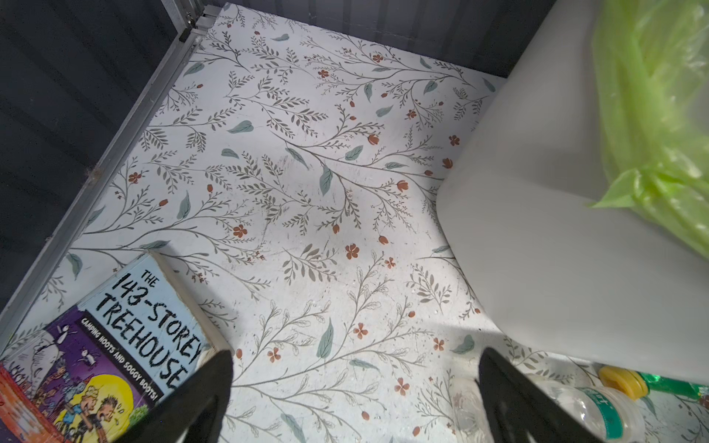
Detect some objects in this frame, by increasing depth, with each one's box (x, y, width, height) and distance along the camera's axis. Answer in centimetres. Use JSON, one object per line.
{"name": "clear plastic bottle", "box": [529, 375, 116, 68], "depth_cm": 21.6}
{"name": "clear plastic bottle", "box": [450, 377, 44, 66], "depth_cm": 23.9}

